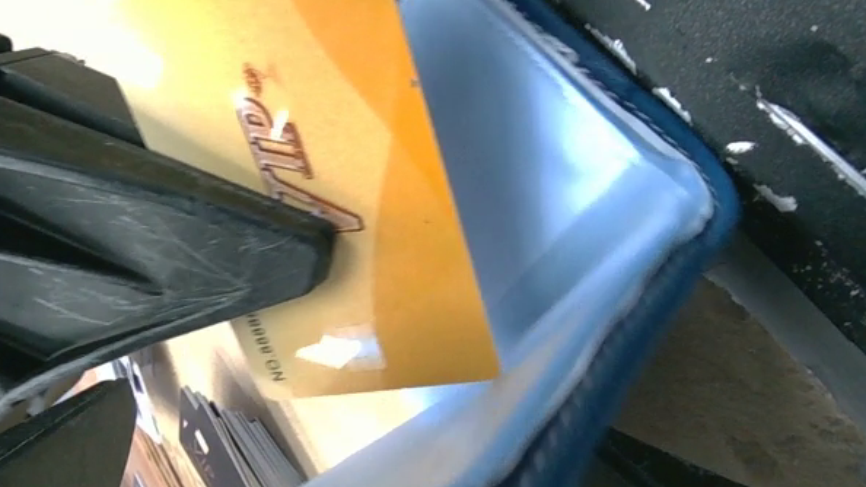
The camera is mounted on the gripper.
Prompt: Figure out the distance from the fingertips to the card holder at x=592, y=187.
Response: 76 millimeters.

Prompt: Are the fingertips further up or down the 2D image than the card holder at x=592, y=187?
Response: Down.

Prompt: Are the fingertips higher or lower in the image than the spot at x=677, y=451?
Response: Higher.

